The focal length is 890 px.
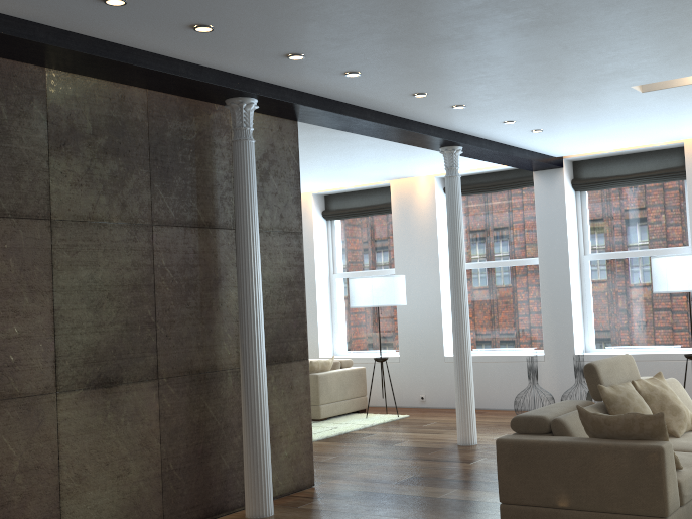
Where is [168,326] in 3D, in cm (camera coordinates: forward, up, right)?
(600, -44, -116)

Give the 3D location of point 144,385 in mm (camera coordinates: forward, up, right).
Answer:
(5807, -802, -1278)

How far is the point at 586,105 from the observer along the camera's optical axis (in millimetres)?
7466

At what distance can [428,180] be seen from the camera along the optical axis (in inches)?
457

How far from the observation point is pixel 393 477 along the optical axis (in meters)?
7.24

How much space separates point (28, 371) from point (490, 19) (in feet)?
10.7

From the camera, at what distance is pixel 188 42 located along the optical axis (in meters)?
5.30

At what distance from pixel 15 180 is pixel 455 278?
4.54 meters

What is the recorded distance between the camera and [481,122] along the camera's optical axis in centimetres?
804

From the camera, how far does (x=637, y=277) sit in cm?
1026

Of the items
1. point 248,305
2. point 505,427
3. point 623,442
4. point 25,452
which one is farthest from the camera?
point 505,427

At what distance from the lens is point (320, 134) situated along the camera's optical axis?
27.3ft

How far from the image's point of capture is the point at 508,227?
11.3m

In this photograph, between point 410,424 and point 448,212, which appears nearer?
point 448,212

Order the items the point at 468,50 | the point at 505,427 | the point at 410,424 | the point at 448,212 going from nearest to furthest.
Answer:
the point at 468,50 < the point at 448,212 < the point at 505,427 < the point at 410,424

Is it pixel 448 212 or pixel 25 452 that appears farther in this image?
pixel 448 212

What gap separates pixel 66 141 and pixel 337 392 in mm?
6283

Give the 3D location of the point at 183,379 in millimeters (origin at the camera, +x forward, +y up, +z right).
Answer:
(6076, -802, -1079)

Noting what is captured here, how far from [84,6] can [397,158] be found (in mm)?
5630

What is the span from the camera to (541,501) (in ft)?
16.5

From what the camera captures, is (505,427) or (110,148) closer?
(110,148)

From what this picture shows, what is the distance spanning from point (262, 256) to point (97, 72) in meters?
1.91

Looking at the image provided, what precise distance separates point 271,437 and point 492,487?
5.53ft
